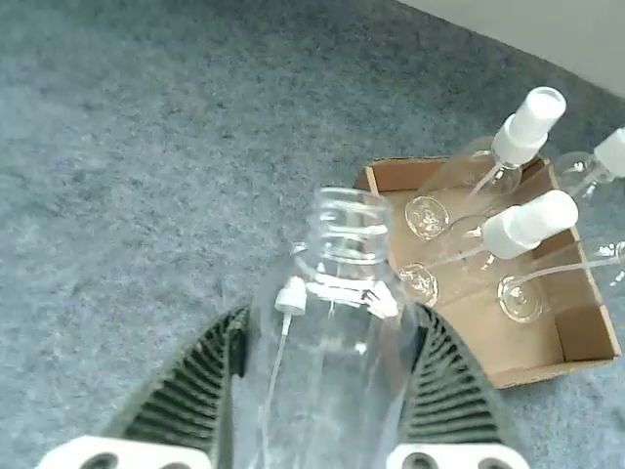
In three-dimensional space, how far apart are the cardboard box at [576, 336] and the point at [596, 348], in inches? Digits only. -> 0.6
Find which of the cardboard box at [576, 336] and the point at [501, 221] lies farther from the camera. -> cardboard box at [576, 336]
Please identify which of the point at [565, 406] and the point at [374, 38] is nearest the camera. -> point at [565, 406]
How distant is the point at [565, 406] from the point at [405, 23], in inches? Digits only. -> 13.9
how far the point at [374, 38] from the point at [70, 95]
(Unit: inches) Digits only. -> 10.0
